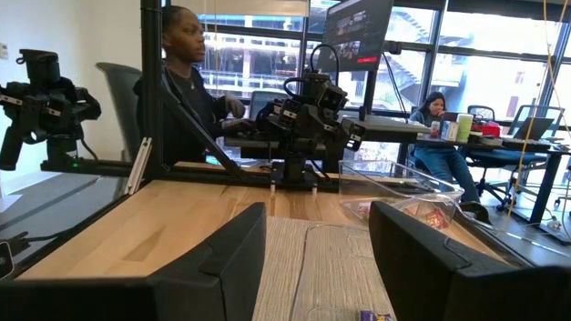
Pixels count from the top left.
Estimate the camera's range to the spot at pixel (414, 115). Use a full sentence.
The spot at pixel (414, 115) appears at a camera distance of 280.1 cm.
What is the true 3D distance from the spot at pixel (414, 115) to the spot at pixel (395, 305)? Use a full sentence.
Taking depth into account, the spot at pixel (414, 115) and the spot at pixel (395, 305) are 301.0 cm apart.
Please tell me whether the spot at pixel (96, 133) or the spot at pixel (203, 249) is farther from the camera. Use a full sentence.
Measured from the camera, the farther of the spot at pixel (96, 133) and the spot at pixel (203, 249) is the spot at pixel (96, 133).
What's the camera depth reading for the spot at pixel (395, 305)? Use a full sentence.
In this image, the depth of the spot at pixel (395, 305) is roughly 8.2 cm.
